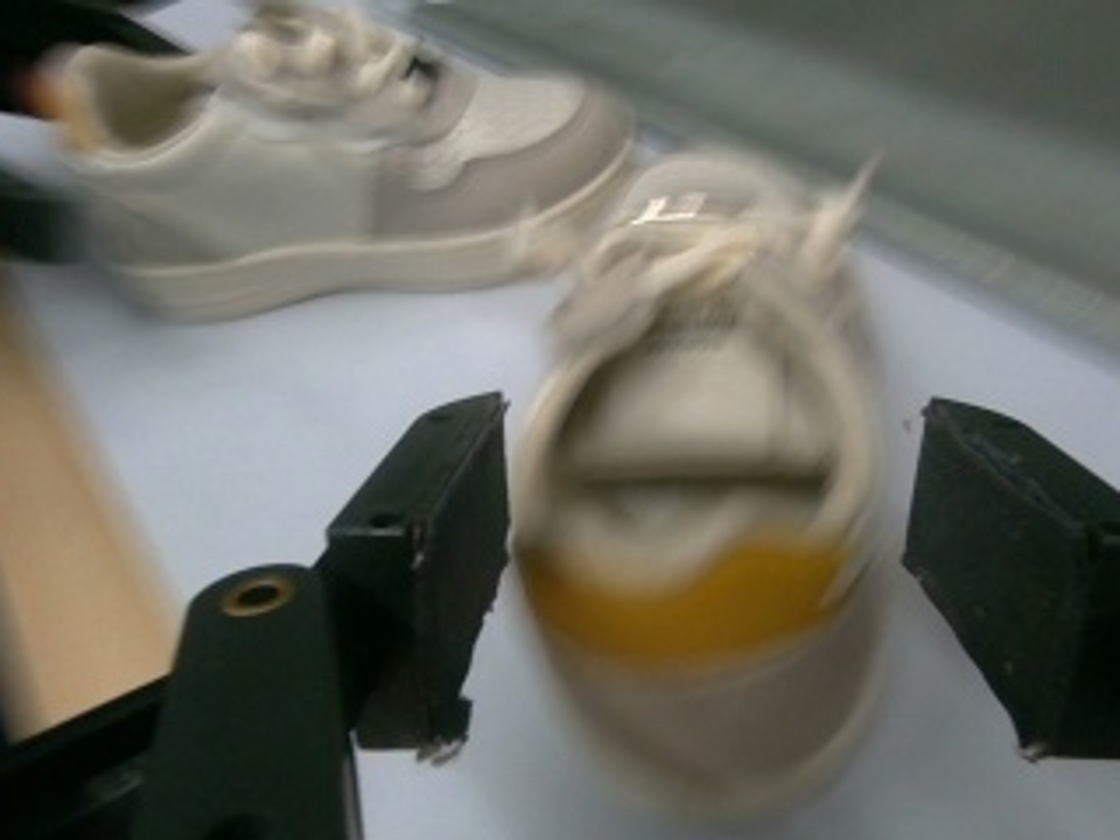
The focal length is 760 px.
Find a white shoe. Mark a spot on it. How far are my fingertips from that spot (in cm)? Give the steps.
Where the fingertips would meet: at (695, 478), depth ≈ 11.2 cm
White shoe: at (309, 162), depth ≈ 20.1 cm
Forward = object depth - fingertip depth = 20.1 - 11.2 = 8.9 cm
Right of the fingertips ≈ -9.5 cm
Down from the fingertips ≈ -7.7 cm
Total distance = √(forward² + right² + down²) = √(8.9² + (-9.5)² + (-7.7)²) = 15.1 cm
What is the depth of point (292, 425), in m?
0.206
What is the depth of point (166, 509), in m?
0.194
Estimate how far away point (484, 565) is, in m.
0.092
